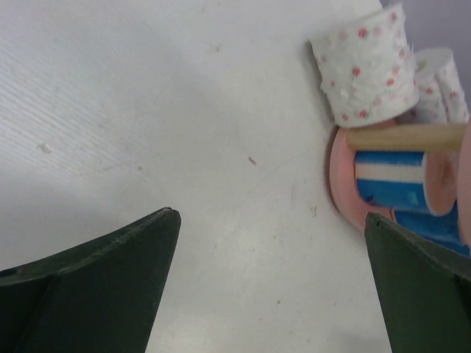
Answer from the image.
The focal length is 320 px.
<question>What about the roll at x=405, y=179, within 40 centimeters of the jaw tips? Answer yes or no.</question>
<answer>yes</answer>
